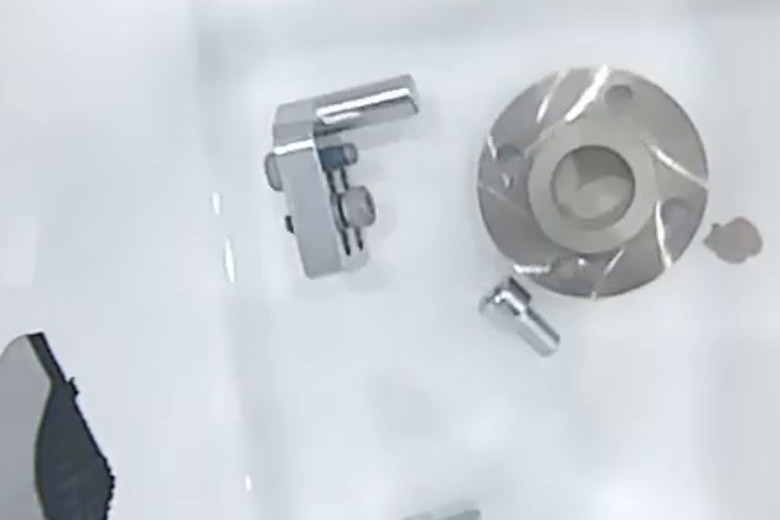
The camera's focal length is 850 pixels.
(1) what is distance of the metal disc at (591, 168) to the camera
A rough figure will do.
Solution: It's about 21 cm away.
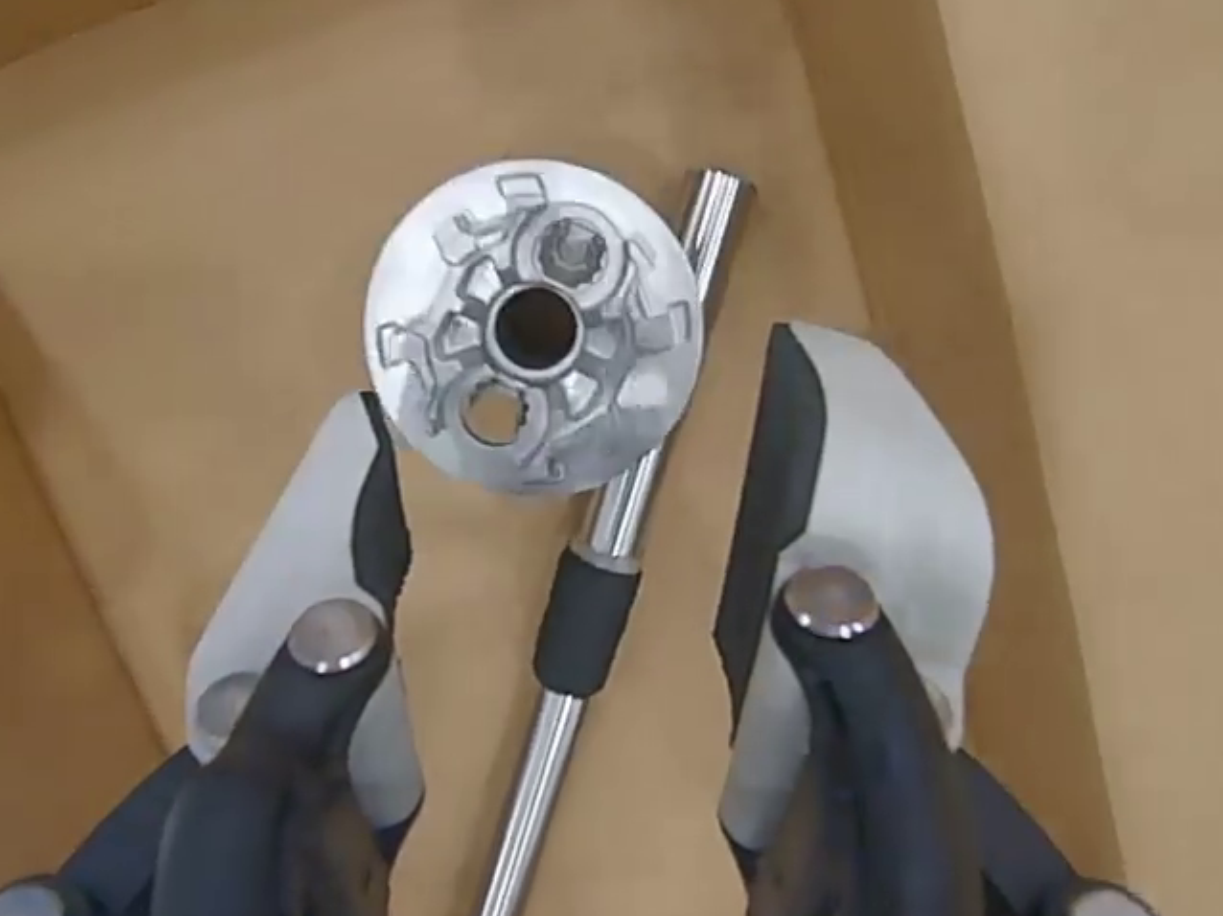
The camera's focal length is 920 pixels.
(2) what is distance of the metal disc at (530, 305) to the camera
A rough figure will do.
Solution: It's about 15 cm away.
